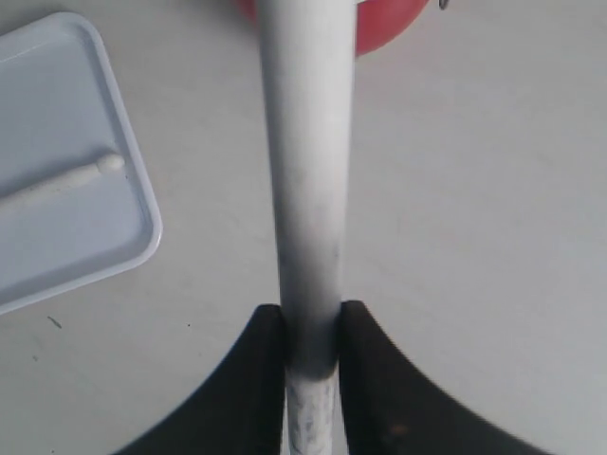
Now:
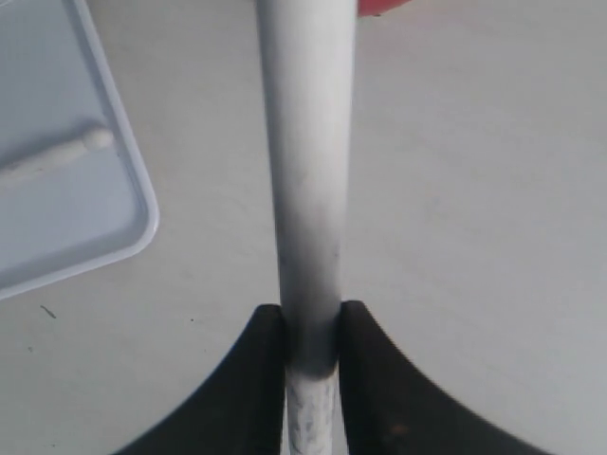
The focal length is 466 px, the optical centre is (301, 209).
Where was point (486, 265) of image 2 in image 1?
[450, 271]
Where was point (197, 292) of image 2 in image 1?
[195, 300]
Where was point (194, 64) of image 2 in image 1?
[198, 99]
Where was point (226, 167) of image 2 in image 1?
[223, 187]
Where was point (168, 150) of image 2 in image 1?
[172, 172]
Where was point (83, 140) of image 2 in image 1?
[97, 164]
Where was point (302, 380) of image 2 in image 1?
moved
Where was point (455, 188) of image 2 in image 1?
[422, 203]
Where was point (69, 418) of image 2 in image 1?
[69, 425]
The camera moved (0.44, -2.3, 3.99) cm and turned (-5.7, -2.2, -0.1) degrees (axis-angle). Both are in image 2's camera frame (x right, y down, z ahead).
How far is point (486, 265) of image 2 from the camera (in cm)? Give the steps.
In image 1: (450, 271)
Lens distortion: small
Without the rotation = (450, 271) rotated by (5.7, 2.2, 0.1) degrees = (469, 225)
Shift in y = 225 - 265 = -40 px
Pixels from centre = 225 - 209 = 16 px
Depth = (focal length · move down - pixels from centre · move ahead) / shift = (466 · (-2.3) - 16 · 3.99) / (-40) = (-1071.8 - 63.84) / (-40) = -1135.64 / (-40) = 28.4 cm
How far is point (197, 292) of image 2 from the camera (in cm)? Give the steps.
In image 1: (195, 300)
Lens distortion: small
Without the rotation = (195, 300) rotated by (5.7, 2.2, 0.1) degrees = (215, 252)
Shift in y = 252 - 292 = -40 px
Pixels from centre = 252 - 209 = 43 px
Depth = (focal length · move down - pixels from centre · move ahead) / shift = (466 · (-2.3) - 43 · 3.99) / (-40) = (-1071.8 - 171.57) / (-40) = -1243.37 / (-40) = 31.1 cm
